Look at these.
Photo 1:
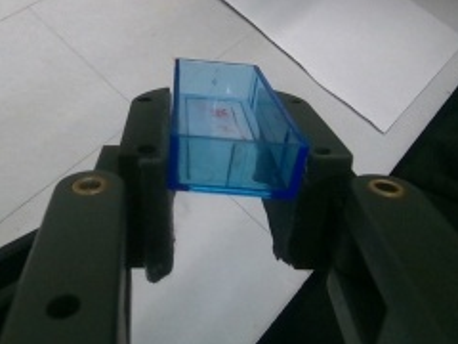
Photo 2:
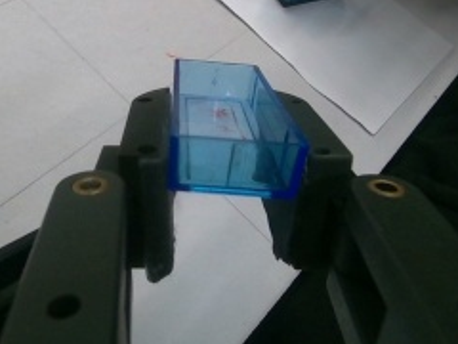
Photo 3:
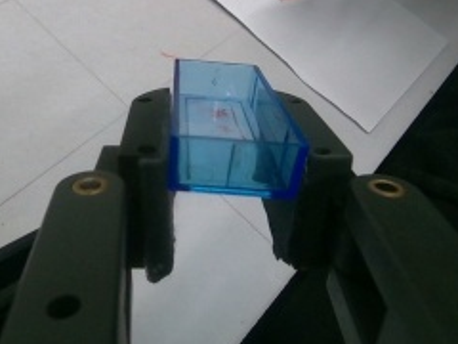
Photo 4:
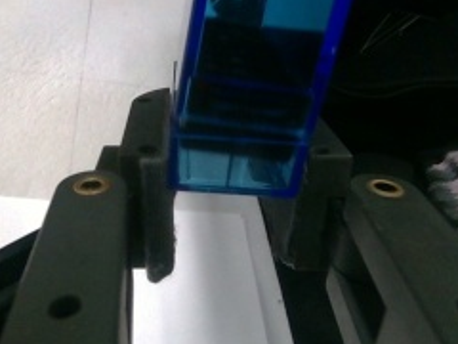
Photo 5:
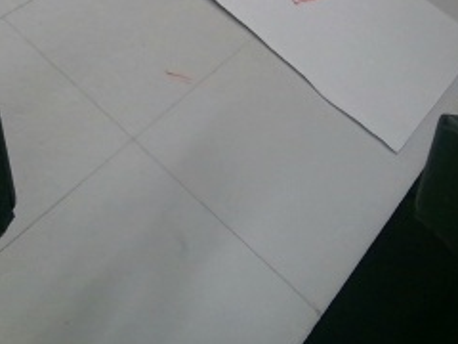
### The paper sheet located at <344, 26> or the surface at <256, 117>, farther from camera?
paper sheet located at <344, 26>

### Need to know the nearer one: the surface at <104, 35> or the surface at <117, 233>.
surface at <117, 233>

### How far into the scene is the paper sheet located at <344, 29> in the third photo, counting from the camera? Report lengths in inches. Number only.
10.6

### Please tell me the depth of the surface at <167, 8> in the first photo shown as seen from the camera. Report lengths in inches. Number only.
9.3

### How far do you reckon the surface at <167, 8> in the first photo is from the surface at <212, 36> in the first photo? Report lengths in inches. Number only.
1.3

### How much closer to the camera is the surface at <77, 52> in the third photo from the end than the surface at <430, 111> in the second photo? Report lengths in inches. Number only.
2.5

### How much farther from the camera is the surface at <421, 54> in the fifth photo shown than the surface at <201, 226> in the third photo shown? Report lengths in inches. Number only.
2.5

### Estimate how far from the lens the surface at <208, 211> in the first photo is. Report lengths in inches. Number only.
7.4

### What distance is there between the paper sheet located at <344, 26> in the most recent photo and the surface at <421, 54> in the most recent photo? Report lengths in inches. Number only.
1.9

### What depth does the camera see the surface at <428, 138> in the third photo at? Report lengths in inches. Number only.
11.2

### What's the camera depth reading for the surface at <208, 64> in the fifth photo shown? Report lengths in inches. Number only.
8.2

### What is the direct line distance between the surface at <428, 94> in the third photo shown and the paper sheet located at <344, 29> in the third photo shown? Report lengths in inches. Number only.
2.6

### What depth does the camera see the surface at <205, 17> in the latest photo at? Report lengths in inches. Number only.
8.7

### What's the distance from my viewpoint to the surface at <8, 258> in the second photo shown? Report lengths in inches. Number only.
2.9

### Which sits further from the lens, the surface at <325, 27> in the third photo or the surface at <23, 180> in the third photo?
surface at <325, 27> in the third photo

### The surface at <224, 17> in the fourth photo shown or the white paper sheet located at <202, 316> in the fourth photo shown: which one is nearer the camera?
surface at <224, 17> in the fourth photo shown

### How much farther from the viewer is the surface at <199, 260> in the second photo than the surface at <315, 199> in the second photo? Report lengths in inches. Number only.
3.4

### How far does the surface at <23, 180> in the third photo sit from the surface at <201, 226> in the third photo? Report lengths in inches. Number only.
3.1

